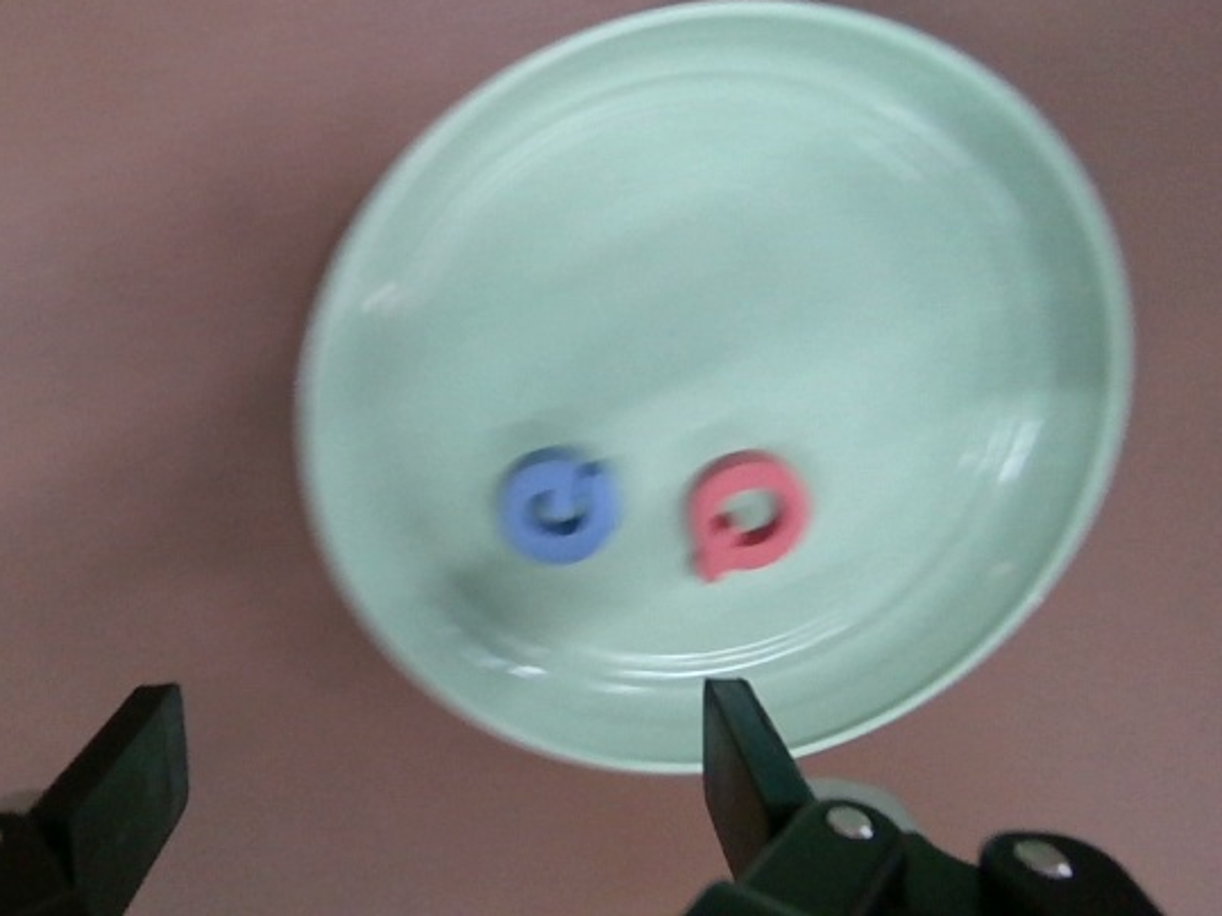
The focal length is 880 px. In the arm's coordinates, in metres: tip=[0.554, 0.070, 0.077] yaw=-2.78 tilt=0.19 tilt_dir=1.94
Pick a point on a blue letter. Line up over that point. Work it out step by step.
Blue letter: pixel (558, 504)
Going straight down, the gripper lands at: (457, 510)
Error right in the picture: about 0.027 m
Error up in the picture: about 0.003 m
Picture right, in the arm's axes = (cos(yaw), sin(yaw)) = (cos(-2.78), sin(-2.78)) = (-0.935, -0.354)
Picture up, in the arm's axes = (-sin(yaw), cos(yaw)) = (0.354, -0.935)
Move = error right * picture right + error up * picture up = 0.027 * (-0.935, -0.354) + 0.003 * (0.354, -0.935) = (-0.024, -0.012) m
New position = tip + move = (0.554, 0.070) + (-0.024, -0.012) = (0.530, 0.058) m
Distance to move = sqrt((-0.024)^2 + (-0.012)^2) = 0.027 m
Lined up to begin with (within 0.02 m)? 0.027 >= 0.02, so no
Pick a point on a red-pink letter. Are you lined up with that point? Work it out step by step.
Red-pink letter: pixel (747, 515)
Going straight down, the gripper lands at: (457, 510)
Error right in the picture: about 0.080 m
Error up in the picture: about -0.004 m
Picture right, in the arm's axes = (cos(yaw), sin(yaw)) = (cos(-2.78), sin(-2.78)) = (-0.935, -0.354)
Picture up, in the arm's axes = (-sin(yaw), cos(yaw)) = (0.354, -0.935)
Move = error right * picture right + error up * picture up = 0.080 * (-0.935, -0.354) + (-0.004) * (0.354, -0.935) = (-0.076, -0.025) m
New position = tip + move = (0.554, 0.070) + (-0.076, -0.025) = (0.478, 0.045) m
Distance to move = sqrt((-0.076)^2 + (-0.025)^2) = 0.080 m
Lined up (within 0.02 m)? 0.080 >= 0.02, so no
